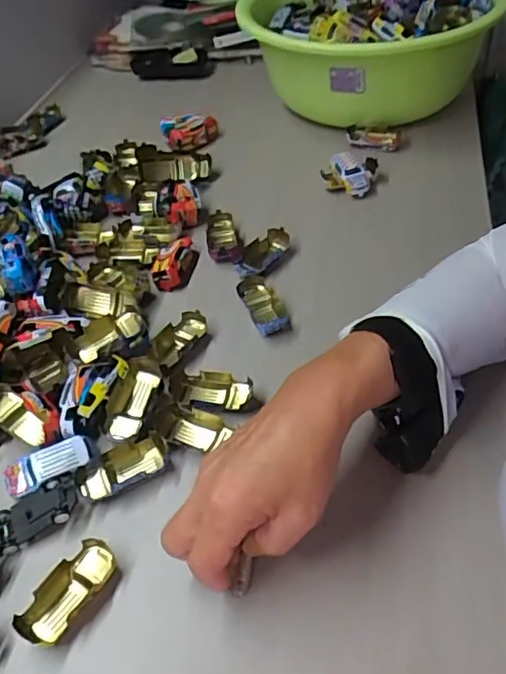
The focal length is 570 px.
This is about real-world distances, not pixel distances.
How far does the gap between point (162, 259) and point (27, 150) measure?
1.194 ft

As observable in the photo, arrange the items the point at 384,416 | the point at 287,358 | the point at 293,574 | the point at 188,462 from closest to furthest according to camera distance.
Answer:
the point at 293,574
the point at 384,416
the point at 188,462
the point at 287,358

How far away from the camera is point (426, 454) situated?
37.4cm

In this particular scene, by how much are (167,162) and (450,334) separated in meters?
0.425

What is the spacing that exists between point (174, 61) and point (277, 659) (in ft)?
2.858

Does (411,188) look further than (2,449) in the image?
Yes

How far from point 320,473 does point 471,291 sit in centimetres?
17.6

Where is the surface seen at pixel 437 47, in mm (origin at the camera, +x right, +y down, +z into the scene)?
(205, -322, 634)

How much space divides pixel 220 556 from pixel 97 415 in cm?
17.3

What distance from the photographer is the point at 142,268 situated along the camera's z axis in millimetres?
572

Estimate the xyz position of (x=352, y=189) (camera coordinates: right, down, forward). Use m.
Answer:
(0.109, -0.160, 0.621)

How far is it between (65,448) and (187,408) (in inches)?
3.58

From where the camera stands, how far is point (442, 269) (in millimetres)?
415

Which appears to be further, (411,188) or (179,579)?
(411,188)

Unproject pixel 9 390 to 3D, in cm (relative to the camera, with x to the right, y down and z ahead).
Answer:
(-19.0, 4.2, 45.4)

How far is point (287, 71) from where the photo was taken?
0.694 meters

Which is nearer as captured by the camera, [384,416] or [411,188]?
[384,416]

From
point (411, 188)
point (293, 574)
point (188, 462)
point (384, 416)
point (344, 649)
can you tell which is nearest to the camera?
point (344, 649)

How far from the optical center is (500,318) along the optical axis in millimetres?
394

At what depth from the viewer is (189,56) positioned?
3.059 ft

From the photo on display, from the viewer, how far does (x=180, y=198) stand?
2.051 feet

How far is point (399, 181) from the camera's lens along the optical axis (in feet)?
2.101

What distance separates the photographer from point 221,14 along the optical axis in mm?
899
